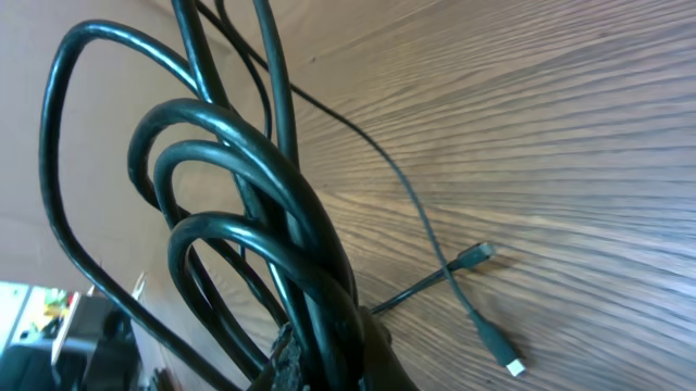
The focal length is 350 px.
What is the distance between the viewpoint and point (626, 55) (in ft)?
0.695

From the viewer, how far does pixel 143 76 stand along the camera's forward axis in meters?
0.934

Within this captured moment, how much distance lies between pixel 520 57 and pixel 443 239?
0.152 m

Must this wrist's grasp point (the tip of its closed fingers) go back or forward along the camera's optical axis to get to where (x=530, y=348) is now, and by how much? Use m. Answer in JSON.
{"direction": "forward", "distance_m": 0.109}

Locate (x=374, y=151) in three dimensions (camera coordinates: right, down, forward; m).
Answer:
(0.031, -0.044, 0.370)

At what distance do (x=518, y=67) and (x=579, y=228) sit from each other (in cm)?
13.3

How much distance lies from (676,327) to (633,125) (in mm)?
108

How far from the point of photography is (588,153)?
0.211 m

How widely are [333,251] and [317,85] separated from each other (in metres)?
0.490

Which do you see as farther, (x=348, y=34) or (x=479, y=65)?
(x=348, y=34)

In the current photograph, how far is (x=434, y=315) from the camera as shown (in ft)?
0.843

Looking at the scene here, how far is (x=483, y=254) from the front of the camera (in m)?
0.237

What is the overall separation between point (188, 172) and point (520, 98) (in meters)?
0.903

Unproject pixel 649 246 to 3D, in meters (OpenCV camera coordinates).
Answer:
(0.154, 0.027, 0.177)

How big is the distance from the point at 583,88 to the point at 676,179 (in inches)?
3.12

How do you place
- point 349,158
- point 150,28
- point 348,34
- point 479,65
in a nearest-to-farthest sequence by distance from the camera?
point 479,65
point 349,158
point 348,34
point 150,28

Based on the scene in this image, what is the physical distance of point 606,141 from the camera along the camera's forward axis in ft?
0.677

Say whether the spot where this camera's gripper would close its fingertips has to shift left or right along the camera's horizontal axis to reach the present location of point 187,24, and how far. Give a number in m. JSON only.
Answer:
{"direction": "left", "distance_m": 0.033}

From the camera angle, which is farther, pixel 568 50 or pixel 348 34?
pixel 348 34

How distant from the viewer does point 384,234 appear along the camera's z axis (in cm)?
32.1

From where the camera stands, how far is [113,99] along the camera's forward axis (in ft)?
2.958

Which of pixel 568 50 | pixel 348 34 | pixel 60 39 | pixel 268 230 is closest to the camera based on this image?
pixel 268 230

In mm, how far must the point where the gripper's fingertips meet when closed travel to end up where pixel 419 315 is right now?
191

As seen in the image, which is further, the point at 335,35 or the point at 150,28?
the point at 150,28

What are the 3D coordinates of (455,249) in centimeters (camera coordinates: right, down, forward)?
(8.2, 4.1, 26.1)

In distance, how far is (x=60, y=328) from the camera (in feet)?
8.649

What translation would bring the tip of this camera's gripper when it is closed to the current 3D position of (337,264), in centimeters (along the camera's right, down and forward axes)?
(-0.1, -2.2, -2.9)
